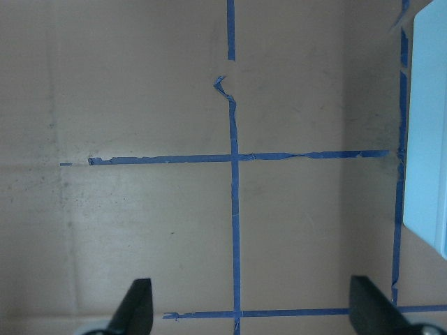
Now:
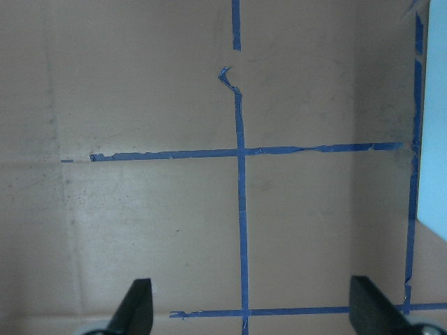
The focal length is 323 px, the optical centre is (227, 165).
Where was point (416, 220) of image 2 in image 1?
[402, 225]
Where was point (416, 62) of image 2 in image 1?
[401, 74]
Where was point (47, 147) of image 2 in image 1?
[46, 151]
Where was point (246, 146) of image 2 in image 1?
[239, 152]
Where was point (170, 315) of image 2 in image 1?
[163, 316]
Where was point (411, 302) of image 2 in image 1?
[398, 304]
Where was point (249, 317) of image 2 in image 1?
[241, 318]
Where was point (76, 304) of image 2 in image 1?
[71, 305]
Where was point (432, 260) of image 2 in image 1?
[418, 264]
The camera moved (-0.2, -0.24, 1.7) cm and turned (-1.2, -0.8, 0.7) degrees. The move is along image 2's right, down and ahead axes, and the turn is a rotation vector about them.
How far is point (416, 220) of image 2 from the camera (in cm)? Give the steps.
Same point in image 1: (402, 225)
Lens distortion: small
Without the rotation = (402, 225) rotated by (1.2, 0.8, -0.7) degrees = (408, 216)
Shift in x = 408 - 416 = -8 px, too small to triangulate
Depth ~ 45.7 cm
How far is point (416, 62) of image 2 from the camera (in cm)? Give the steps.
Same point in image 1: (401, 74)
Lens distortion: small
Without the rotation = (401, 74) rotated by (1.2, 0.8, -0.7) degrees = (407, 64)
Shift in x = 407 - 416 = -9 px, too small to triangulate
Depth ~ 42.4 cm
